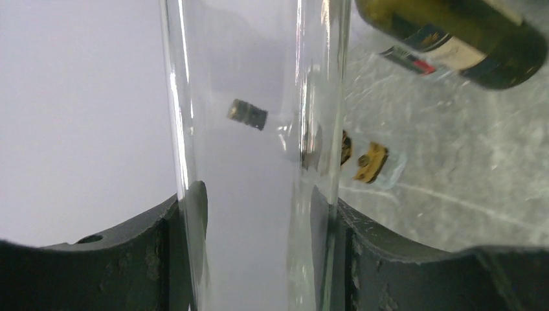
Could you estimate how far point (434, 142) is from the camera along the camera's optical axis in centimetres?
39.4

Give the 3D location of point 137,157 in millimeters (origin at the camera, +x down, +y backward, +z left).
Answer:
(0, -606, 297)

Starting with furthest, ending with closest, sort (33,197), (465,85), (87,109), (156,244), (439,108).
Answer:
(87,109) > (33,197) > (439,108) > (465,85) > (156,244)

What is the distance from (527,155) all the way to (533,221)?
2.62 inches

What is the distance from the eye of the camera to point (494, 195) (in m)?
0.299

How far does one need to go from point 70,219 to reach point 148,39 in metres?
0.437

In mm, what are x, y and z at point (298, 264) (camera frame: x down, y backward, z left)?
(38, -100, -9)

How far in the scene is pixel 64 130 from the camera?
572 mm

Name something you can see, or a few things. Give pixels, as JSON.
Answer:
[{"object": "clear glass bottle", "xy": [253, 162]}]

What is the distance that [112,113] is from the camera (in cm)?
60.9

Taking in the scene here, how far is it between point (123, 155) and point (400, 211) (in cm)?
54.9

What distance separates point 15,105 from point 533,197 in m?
0.830

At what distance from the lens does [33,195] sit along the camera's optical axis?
1.756 ft

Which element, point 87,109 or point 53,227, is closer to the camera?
point 53,227

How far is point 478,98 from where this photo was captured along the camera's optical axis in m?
0.350

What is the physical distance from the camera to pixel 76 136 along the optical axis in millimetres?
577

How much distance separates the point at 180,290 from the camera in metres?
0.098

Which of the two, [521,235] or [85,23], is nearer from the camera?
[521,235]
